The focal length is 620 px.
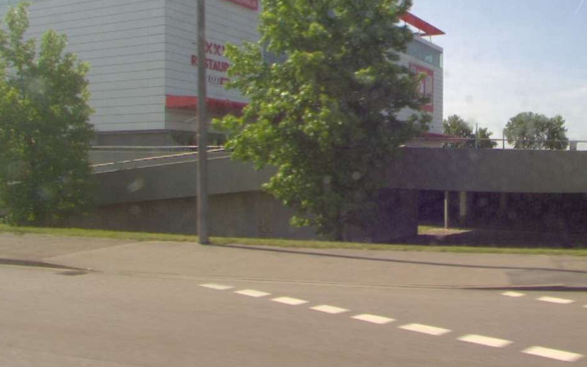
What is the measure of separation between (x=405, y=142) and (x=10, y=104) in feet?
45.8

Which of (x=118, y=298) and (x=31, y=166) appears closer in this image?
(x=118, y=298)

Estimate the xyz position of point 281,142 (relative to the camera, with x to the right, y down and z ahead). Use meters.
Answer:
(-0.28, -1.06, 17.03)

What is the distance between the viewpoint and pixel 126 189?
1043 inches

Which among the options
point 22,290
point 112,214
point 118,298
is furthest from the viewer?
point 112,214

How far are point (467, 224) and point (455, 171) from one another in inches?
540

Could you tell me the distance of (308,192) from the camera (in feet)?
53.7

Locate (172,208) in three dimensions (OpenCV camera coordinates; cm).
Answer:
(-467, 95, 2626)

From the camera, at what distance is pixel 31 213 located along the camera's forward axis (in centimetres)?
2526

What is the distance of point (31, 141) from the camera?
25.6m

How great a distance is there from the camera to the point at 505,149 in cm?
1794

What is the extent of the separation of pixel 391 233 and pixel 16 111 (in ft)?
45.5

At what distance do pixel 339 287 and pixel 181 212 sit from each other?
58.8ft

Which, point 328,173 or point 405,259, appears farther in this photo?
point 328,173

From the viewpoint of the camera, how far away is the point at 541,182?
1780cm

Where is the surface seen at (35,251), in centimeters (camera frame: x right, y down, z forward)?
(-475, 123, 1296)

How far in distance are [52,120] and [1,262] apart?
1341 cm

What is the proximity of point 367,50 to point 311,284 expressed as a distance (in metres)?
9.54

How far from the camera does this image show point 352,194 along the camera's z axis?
16869 mm

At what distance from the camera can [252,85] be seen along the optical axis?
18.7m

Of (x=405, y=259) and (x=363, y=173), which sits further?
(x=363, y=173)

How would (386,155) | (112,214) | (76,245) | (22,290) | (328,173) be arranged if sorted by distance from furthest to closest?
1. (112,214)
2. (386,155)
3. (328,173)
4. (76,245)
5. (22,290)

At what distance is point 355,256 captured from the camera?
11.3m
